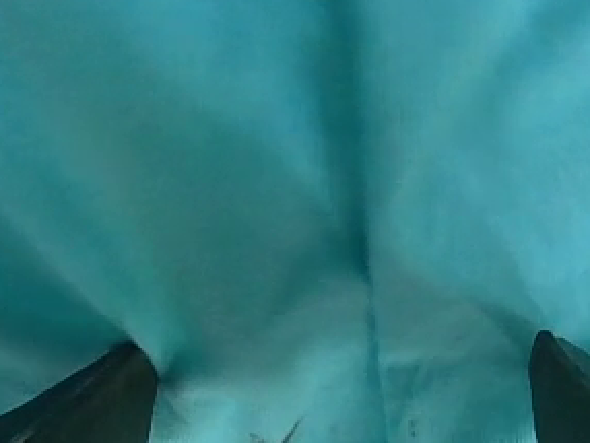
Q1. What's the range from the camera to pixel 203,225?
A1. 12 centimetres

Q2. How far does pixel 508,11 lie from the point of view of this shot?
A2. 10 centimetres

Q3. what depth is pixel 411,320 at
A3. 14 centimetres

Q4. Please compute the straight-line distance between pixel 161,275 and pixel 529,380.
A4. 7 centimetres

